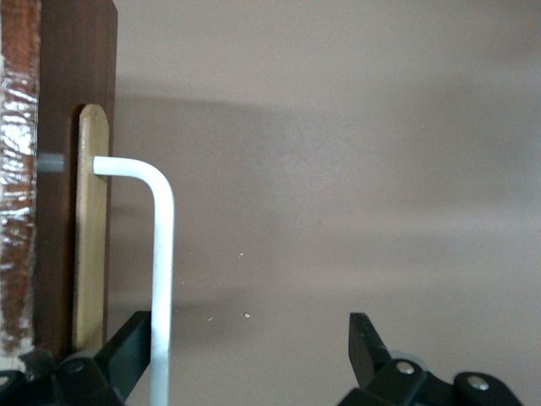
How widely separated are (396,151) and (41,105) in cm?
28.2

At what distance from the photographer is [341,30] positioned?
299 mm

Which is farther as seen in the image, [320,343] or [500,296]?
[500,296]

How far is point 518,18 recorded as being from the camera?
0.327m

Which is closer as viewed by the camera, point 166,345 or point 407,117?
point 166,345

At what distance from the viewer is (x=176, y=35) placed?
0.276m

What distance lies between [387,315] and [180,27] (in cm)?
32.0

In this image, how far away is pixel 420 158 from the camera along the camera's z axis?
31.4 centimetres

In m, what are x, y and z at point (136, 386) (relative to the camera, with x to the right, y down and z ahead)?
(-0.117, 0.155, 0.278)

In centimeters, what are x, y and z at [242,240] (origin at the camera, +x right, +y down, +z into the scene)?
(-2.7, 3.0, 28.9)

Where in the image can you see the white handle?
(161,278)

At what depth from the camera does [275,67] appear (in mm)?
290

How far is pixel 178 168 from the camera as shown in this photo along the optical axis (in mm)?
279

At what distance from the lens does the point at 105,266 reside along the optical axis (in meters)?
0.148

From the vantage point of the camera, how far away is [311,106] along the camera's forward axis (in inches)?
11.66

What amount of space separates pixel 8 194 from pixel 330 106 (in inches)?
10.03

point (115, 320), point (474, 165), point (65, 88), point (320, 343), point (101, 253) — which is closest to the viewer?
point (65, 88)

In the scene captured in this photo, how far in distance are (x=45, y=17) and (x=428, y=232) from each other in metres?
0.320
